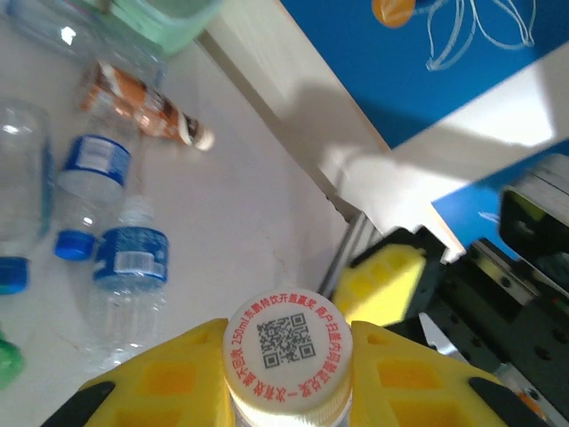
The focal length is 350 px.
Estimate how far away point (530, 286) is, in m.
0.17
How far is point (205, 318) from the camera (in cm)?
39.1
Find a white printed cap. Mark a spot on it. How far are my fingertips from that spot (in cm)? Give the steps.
Where the fingertips would meet: pixel (290, 343), depth ≈ 9.4 cm
White printed cap: pixel (287, 345), depth ≈ 7.7 cm
Ahead = object depth − fingertip depth = 7.7 − 9.4 = -1.7 cm
Right of the fingertips ≈ -0.1 cm
Down from the fingertips ≈ -0.6 cm
Distance = √(ahead² + right² + down²) = √((-1.7)² + (-0.1)² + (-0.6)²) = 1.8 cm
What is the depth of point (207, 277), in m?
0.41
